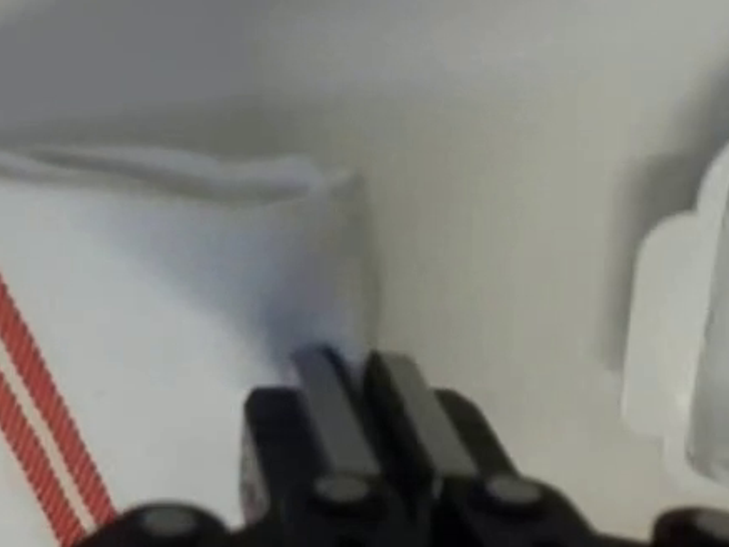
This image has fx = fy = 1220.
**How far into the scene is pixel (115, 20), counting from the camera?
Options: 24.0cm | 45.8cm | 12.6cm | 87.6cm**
24.0cm

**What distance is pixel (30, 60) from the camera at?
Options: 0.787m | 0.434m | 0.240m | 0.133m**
0.240m

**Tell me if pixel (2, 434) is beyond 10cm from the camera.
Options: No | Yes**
Yes

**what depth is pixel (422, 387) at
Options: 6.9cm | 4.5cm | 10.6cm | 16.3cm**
16.3cm

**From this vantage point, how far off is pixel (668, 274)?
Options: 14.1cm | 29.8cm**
29.8cm

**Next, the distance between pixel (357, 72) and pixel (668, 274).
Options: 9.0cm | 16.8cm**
9.0cm

